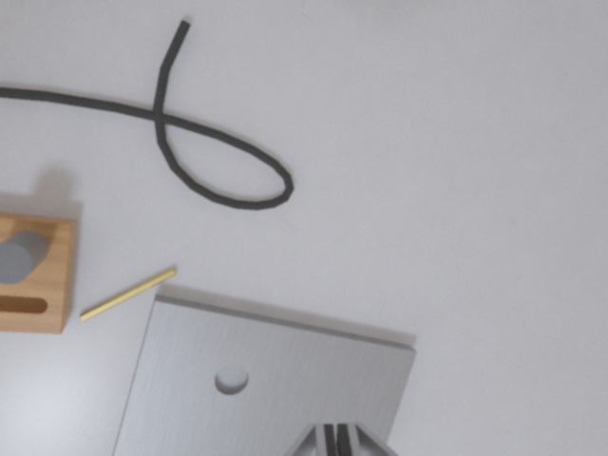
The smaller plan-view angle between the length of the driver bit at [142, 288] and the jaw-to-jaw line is 24°.
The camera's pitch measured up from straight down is 18°.
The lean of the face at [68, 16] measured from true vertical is 90°.
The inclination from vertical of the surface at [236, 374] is 90°.
